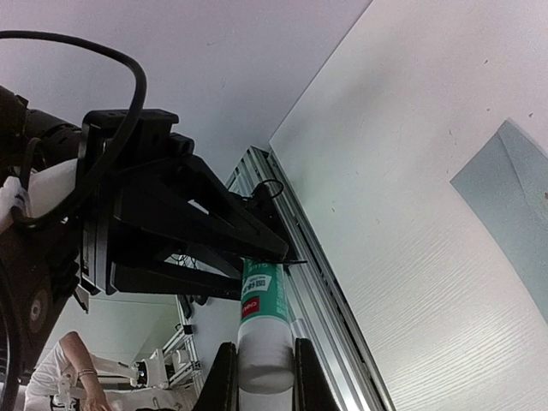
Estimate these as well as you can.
The surface at (293, 22) sits 0.474 metres from the camera.
In this image, the depth of the surface at (107, 121) is roughly 0.116 metres.
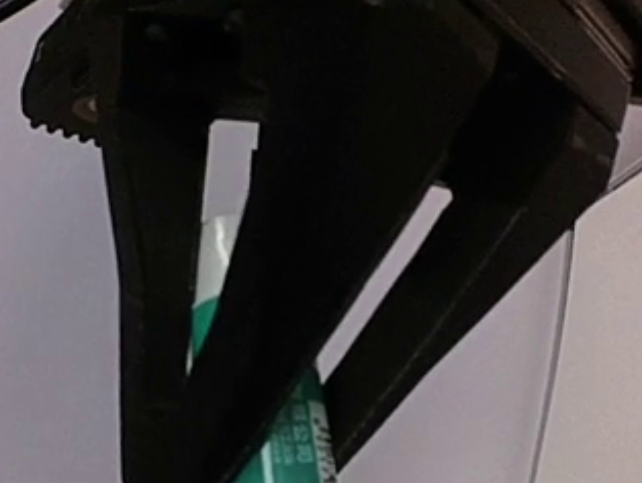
The surface at (563, 41) sits 0.080 metres from the camera.
In this image, the depth of the surface at (82, 481) is roughly 0.556 metres.
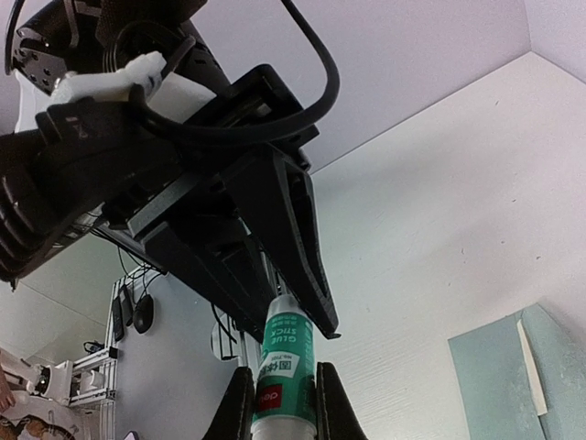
The surface at (90, 403) sits 0.644 metres from the camera.
In this image, the depth of the surface at (456, 96) is roughly 0.560 metres.
